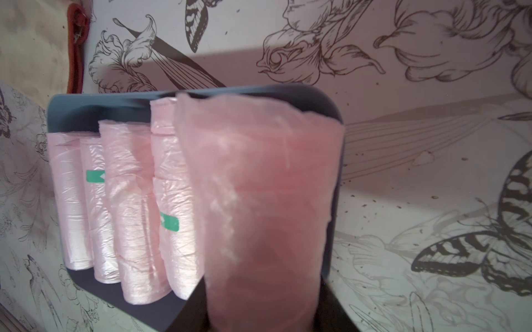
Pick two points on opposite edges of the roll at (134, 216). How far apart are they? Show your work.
Real span ~ 13.4 cm
Endpoints: (122, 122), (146, 303)
Apparent span = sqrt((146 - 122)**2 + (303 - 122)**2) = 183 px
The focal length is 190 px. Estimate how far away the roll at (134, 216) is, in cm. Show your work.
Depth = focal length * real span / apparent span = 190 * 13.4 / 183 = 13.9 cm
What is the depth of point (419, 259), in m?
0.120
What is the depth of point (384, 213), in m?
0.124
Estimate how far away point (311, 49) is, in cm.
12.8
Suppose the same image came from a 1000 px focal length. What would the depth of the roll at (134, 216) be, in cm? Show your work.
Depth = focal length * real span / apparent span = 1000 * 13.4 / 183 = 73.2 cm
